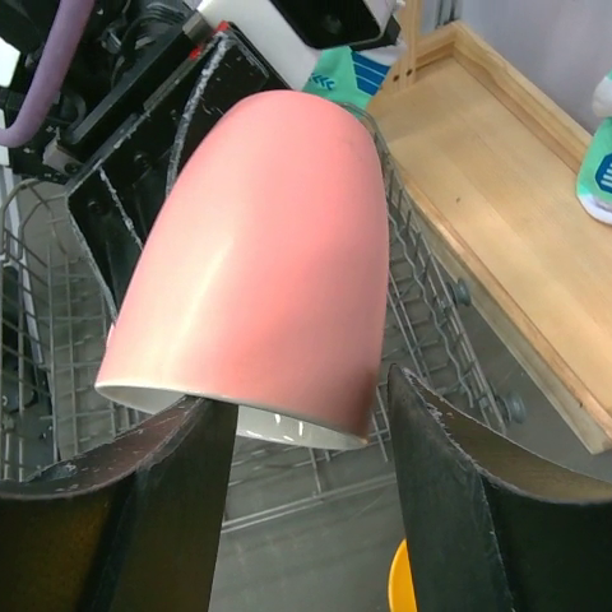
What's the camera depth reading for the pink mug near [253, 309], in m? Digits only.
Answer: 0.123
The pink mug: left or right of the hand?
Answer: left
